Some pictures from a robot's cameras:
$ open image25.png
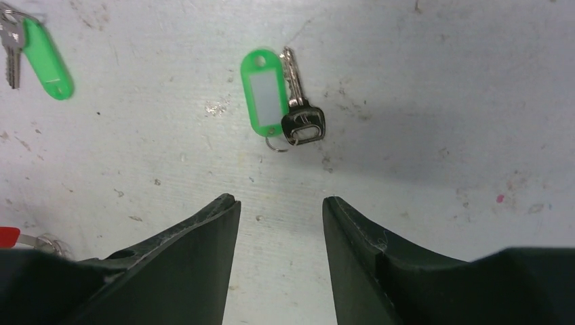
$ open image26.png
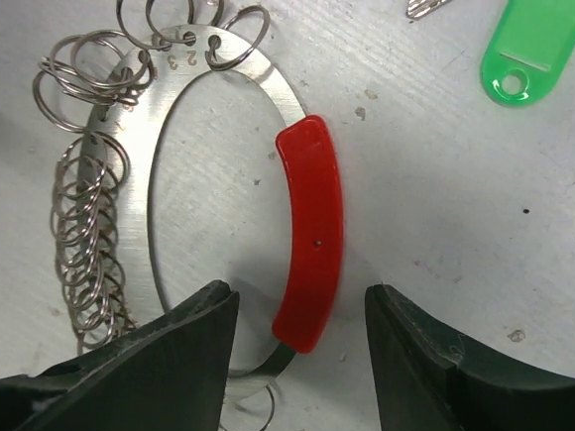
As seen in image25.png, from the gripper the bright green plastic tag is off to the left.
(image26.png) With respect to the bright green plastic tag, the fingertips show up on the left side of the frame.
